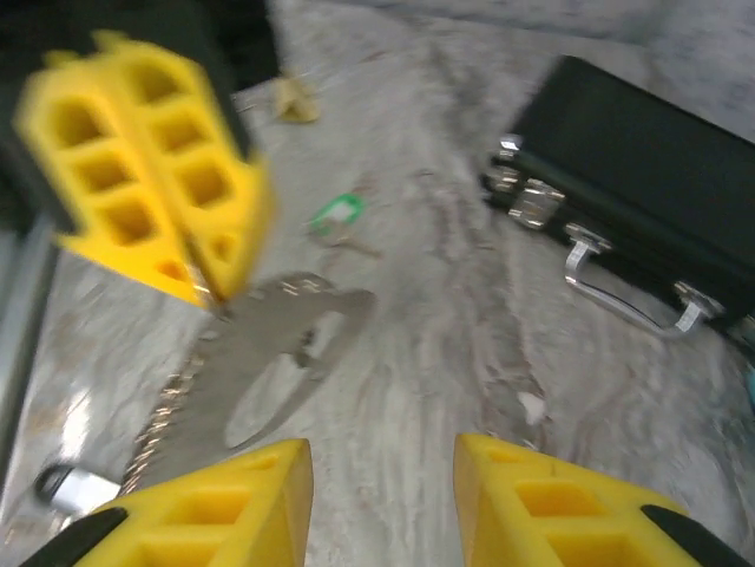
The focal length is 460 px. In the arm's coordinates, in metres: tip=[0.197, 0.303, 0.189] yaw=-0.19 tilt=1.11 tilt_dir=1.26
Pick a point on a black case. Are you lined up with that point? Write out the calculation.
Black case: at (602, 160)
Going straight down, the gripper lands at: (305, 564)
Offset right in the picture ≈ 0.209 m
Offset up in the picture ≈ 0.273 m
Picture right, in the arm's axes = (cos(yaw), sin(yaw)) = (cos(-0.19), sin(-0.19)) = (0.982, -0.189)
Picture up, in the arm's axes = (-sin(yaw), cos(yaw)) = (0.189, 0.982)
Move = offset right × picture right + offset up × picture up = 0.209 × (0.982, -0.189) + 0.273 × (0.189, 0.982) = (0.257, 0.229) m
Goal = tip + move = (0.197, 0.303) + (0.257, 0.229) = (0.454, 0.532) m
Length of the move = √(0.257² + 0.229²) = 0.344 m
Lined up (within 0.02 m)? 0.344 ≥ 0.02, so no
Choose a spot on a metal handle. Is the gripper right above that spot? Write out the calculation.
Metal handle: at (701, 307)
Going straight down, the gripper lands at: (305, 564)
Offset right in the picture ≈ 0.285 m
Offset up in the picture ≈ 0.167 m
Picture right, in the arm's axes = (cos(yaw), sin(yaw)) = (cos(-0.19), sin(-0.19)) = (0.982, -0.189)
Picture up, in the arm's axes = (-sin(yaw), cos(yaw)) = (0.189, 0.982)
Move = offset right × picture right + offset up × picture up = 0.285 × (0.982, -0.189) + 0.167 × (0.189, 0.982) = (0.311, 0.110) m
Goal = tip + move = (0.197, 0.303) + (0.311, 0.110) = (0.508, 0.413) m
Length of the move = √(0.311² + 0.110²) = 0.330 m
Lined up (within 0.02 m)? 0.330 ≥ 0.02, so no
